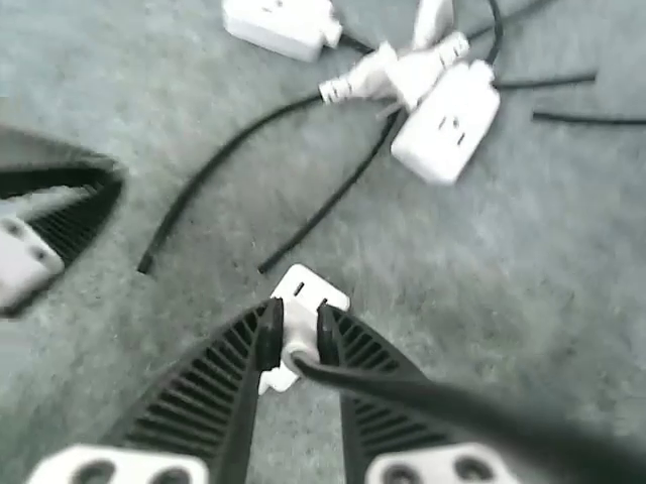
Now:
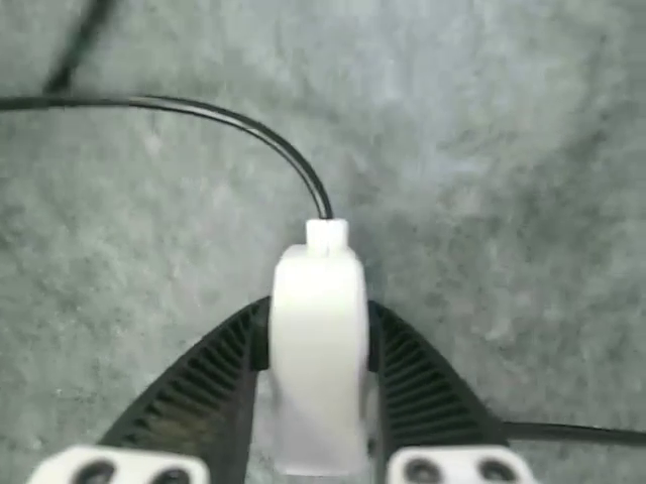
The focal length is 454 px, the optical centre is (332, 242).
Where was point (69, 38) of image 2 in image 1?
[281, 240]
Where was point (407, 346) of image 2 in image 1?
on the gripper
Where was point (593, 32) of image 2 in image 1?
[584, 289]
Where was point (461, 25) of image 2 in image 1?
[507, 272]
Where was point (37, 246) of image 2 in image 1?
hidden
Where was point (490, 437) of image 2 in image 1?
on the gripper
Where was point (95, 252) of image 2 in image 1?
hidden
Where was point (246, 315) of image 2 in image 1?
on the gripper
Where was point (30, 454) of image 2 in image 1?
out of view
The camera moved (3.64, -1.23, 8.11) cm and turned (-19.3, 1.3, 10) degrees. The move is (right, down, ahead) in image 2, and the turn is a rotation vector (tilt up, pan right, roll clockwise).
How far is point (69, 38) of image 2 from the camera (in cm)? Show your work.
Same point in image 1: (281, 240)
Lens distortion: small
Without the rotation = (281, 240) rotated by (19.3, -1.3, -10) degrees = (254, 92)
Shift in x = 254 - 69 = 185 px
Pixels from centre = 254 - 332 = -78 px
Depth = (focal length * move right - pixels from centre * move ahead) / shift = (454 * 3.64 - (-78) * 8.11) / 185 = (1652.56 - (-632.58)) / 185 = 2285.14 / 185 = 12.4 cm
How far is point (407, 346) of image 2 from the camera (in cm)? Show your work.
Same point in image 1: it moves with the camera, so can't triangulate
Depth by eye ~ 10.9 cm
